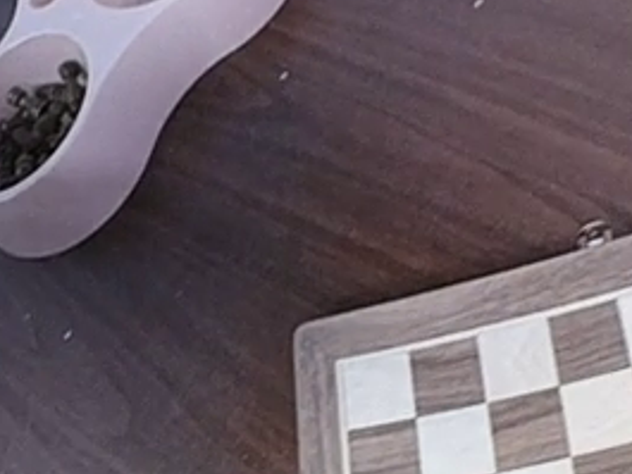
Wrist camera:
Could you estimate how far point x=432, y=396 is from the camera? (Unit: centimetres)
~33.7 centimetres
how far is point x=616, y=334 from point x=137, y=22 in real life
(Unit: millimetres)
~326 millimetres
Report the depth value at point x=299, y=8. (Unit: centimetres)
~49.5 centimetres
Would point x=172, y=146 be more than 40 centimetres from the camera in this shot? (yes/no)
yes
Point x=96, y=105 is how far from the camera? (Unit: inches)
~18.1 inches
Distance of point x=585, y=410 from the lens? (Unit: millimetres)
~309 millimetres
